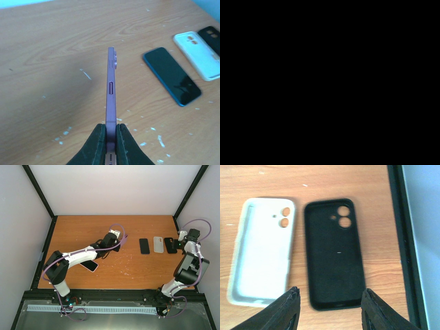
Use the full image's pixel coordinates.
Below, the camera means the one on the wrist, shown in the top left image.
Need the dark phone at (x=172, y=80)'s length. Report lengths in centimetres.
14.6

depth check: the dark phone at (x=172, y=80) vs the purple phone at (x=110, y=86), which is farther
dark phone

